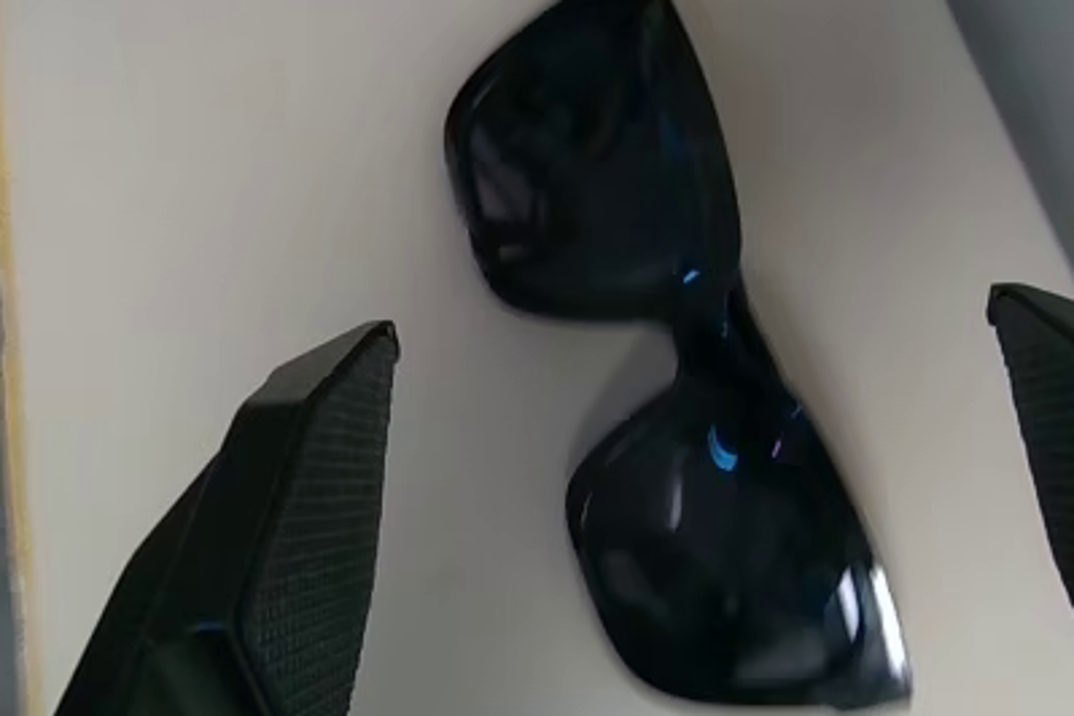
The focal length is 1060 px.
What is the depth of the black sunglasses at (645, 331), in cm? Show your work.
Physical size ≈ 12.8 cm
Edges: (533, 23), (780, 703)
Size in the image = √((780 − 533)² + (703 − 23)²) = 723 px
Distance = focal length × physical size ÷ size in the image = 1060 × 12.8 ÷ 723 = 18.8 cm
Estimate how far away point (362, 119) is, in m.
0.207
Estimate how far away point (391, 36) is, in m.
0.209
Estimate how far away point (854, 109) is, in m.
0.212
